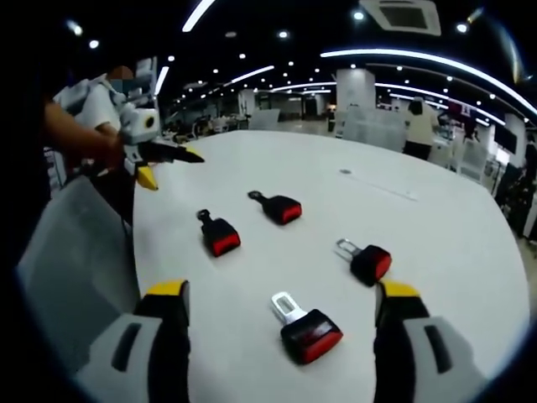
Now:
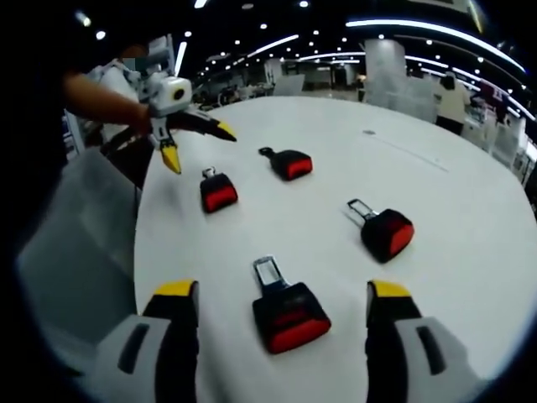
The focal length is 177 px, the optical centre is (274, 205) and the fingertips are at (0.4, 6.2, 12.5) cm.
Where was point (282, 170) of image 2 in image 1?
[275, 215]
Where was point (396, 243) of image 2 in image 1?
[379, 271]
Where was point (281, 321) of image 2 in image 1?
[305, 339]
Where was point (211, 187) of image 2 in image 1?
[216, 234]
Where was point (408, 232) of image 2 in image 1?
[387, 261]
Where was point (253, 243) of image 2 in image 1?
[262, 281]
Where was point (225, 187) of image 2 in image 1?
[229, 233]
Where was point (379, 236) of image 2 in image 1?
[366, 266]
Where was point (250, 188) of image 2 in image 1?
[248, 232]
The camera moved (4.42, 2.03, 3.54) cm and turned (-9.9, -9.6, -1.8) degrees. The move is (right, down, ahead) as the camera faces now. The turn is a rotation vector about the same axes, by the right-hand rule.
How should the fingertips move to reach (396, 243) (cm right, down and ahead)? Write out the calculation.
In image 1: (379, 271)
Lens distortion: too large to triangulate
Estimated depth: about 13.4 cm
Right of the camera: about 11.3 cm
Down from the camera: about 3.6 cm
From the fingertips = (right, down, depth) - fingertips = (11.3, 3.6, 13.4) - (0.4, 6.2, 12.5) = (10.9, -2.6, 0.9) cm
Would the fingertips close on that exact spot? no
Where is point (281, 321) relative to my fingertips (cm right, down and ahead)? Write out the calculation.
In image 1: (305, 339)
Lens distortion: too large to triangulate
Estimated depth: about 10.1 cm
Right of the camera: about 0.4 cm
Down from the camera: about 7.9 cm
From the fingertips = (right, down, depth) - fingertips = (0.4, 7.9, 10.1) - (0.4, 6.2, 12.5) = (0.0, 1.7, -2.4) cm
Would the fingertips close on that exact spot? maybe
